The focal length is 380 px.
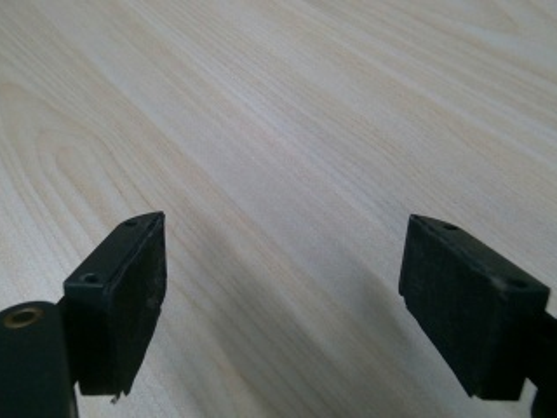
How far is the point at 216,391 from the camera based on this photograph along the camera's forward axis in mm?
112

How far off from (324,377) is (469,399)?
0.132ft

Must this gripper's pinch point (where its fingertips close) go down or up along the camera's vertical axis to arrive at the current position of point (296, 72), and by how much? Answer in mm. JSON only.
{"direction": "up", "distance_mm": 65}

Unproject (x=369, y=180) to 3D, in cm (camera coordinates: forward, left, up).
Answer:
(13.7, -3.2, 1.0)

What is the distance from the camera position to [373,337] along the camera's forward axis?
0.117m

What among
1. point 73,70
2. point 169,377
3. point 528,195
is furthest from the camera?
point 73,70

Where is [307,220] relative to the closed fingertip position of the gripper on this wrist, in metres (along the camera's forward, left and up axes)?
(0.020, -0.011, 0.005)

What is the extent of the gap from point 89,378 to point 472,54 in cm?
17.2

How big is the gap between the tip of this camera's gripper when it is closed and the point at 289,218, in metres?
0.021

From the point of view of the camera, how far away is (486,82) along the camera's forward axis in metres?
0.153

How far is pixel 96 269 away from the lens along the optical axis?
0.067 metres

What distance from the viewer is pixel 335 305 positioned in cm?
12.1

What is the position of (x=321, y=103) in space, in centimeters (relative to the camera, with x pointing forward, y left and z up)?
(15.1, -1.6, 4.1)

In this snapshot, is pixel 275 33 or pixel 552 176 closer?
pixel 552 176

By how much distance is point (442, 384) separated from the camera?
11.2cm

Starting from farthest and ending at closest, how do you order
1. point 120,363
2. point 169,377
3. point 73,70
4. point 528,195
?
point 73,70, point 528,195, point 169,377, point 120,363

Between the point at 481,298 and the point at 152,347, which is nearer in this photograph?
the point at 481,298

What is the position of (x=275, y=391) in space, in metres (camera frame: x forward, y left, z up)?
(0.112, 0.001, -0.054)

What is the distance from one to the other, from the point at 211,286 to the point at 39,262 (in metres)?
0.064

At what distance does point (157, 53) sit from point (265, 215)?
0.301ft

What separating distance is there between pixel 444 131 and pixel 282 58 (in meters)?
0.071

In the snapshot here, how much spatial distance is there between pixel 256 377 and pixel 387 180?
7.9 cm

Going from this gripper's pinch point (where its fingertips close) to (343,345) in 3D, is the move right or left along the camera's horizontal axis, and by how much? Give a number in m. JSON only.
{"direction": "right", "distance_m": 0.020}

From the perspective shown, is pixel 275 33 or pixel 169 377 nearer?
pixel 169 377

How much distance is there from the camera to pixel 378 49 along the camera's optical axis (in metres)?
0.160

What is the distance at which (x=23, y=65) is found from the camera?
163mm

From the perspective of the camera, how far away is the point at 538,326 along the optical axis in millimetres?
69
